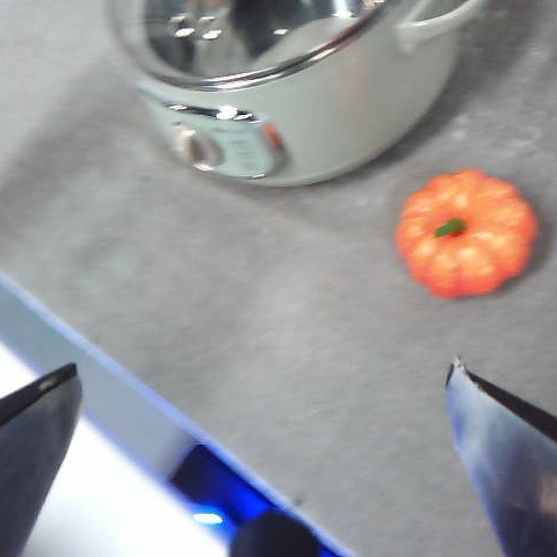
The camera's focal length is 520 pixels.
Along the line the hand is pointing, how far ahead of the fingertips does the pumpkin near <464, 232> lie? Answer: About 19.4 centimeters.
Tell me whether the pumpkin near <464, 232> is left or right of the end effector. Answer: Right.
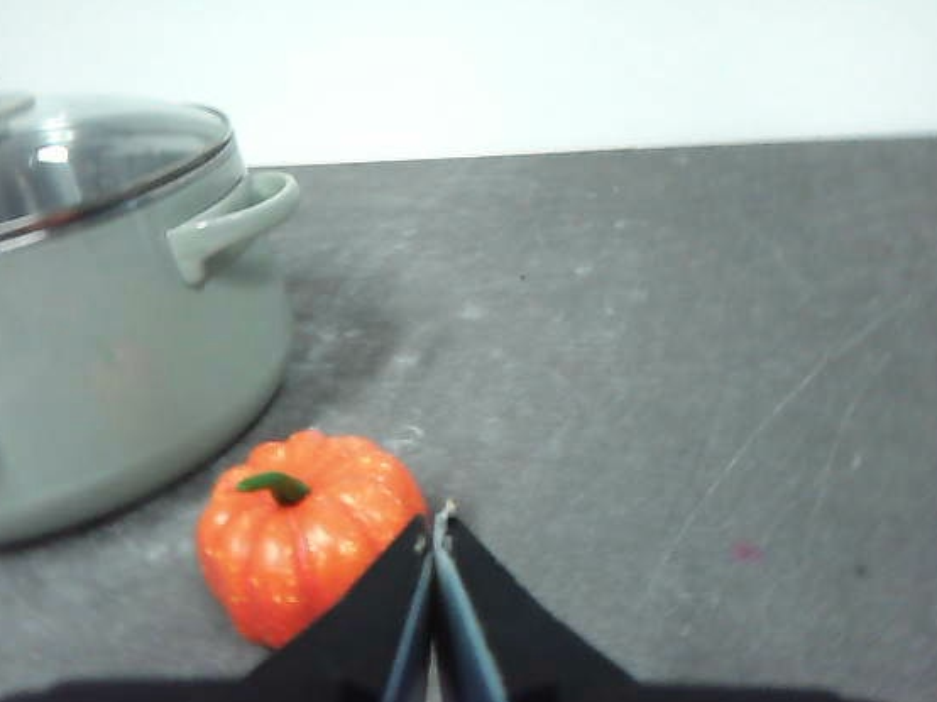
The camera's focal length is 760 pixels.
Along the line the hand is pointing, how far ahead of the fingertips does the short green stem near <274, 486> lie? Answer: About 11.4 centimeters.
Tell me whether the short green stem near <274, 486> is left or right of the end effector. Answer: Left.
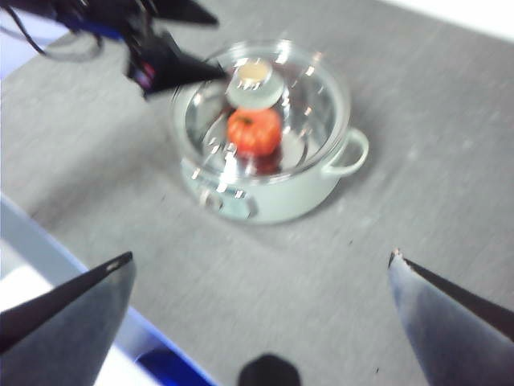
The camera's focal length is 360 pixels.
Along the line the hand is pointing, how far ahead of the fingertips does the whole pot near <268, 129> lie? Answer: About 38.4 centimeters.
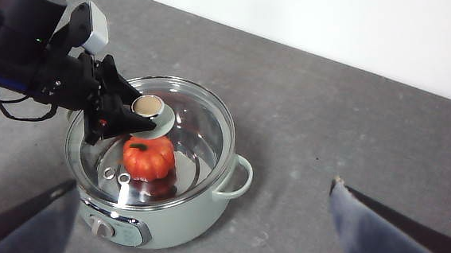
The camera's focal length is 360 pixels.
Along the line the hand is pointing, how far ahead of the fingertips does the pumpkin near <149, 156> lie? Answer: About 35.7 centimeters.
